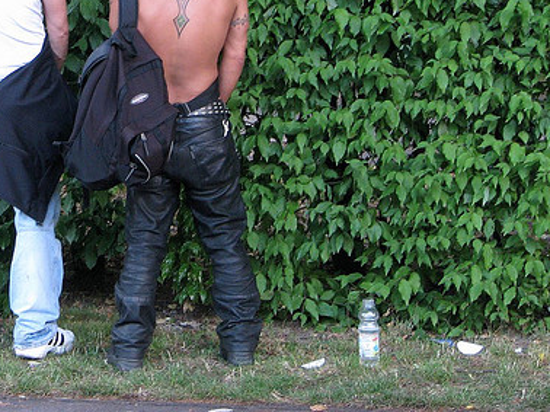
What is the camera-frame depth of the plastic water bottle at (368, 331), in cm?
965.6
